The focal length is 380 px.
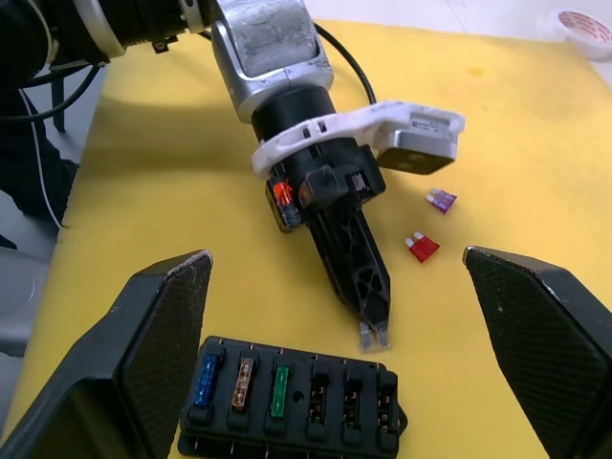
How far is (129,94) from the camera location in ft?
0.923

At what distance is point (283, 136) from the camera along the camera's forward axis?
191 mm

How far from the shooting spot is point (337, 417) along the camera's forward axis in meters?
0.162

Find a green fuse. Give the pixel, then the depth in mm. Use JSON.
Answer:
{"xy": [278, 391], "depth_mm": 156}

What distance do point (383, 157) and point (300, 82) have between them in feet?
0.204

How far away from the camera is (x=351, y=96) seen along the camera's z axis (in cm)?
32.3

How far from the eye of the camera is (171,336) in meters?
0.075

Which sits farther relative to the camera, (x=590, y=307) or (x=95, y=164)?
(x=95, y=164)

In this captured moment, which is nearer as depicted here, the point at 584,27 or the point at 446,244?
the point at 446,244

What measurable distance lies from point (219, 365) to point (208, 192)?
117mm

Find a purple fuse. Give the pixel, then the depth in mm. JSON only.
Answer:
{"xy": [442, 201], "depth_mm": 276}

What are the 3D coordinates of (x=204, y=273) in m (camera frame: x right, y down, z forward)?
(-0.026, 0.012, 0.097)

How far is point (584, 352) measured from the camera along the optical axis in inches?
2.42

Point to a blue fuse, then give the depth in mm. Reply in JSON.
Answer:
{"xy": [205, 391], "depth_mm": 153}

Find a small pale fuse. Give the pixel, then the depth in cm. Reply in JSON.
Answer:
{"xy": [374, 335], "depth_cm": 20.8}

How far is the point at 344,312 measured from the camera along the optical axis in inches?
8.48

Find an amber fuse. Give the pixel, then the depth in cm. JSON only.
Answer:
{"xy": [243, 383], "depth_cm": 15.5}

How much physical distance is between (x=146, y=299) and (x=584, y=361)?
76 millimetres

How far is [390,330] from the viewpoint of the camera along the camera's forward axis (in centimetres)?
21.4

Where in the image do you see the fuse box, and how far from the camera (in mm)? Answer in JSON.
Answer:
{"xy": [292, 409], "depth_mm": 160}

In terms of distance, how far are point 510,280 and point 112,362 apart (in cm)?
7.8

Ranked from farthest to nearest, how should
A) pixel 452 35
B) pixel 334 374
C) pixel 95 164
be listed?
pixel 452 35
pixel 95 164
pixel 334 374

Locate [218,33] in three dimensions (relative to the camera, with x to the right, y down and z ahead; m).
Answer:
(-0.047, -0.102, 0.200)
